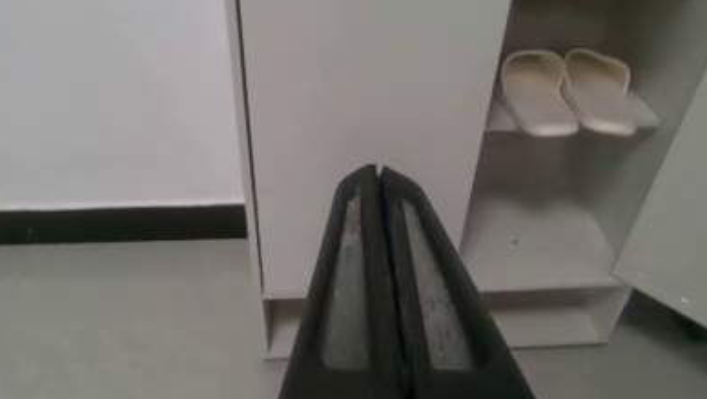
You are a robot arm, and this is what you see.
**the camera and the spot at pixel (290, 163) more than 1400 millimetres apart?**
No.

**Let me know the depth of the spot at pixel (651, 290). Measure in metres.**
About 0.877 metres.

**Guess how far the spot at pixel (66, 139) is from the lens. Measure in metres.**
About 1.009 metres.

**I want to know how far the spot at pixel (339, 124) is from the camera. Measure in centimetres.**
About 68.3 centimetres.

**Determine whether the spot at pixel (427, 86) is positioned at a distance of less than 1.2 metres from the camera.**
Yes.

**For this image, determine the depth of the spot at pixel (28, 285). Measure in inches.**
About 41.7 inches.

